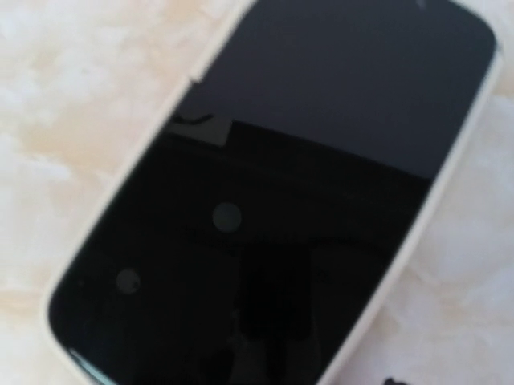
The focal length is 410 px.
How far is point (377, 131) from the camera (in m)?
0.11
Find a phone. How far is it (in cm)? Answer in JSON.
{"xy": [242, 261], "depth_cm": 10.1}
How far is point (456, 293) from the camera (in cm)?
10.8
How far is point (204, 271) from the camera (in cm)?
10.1
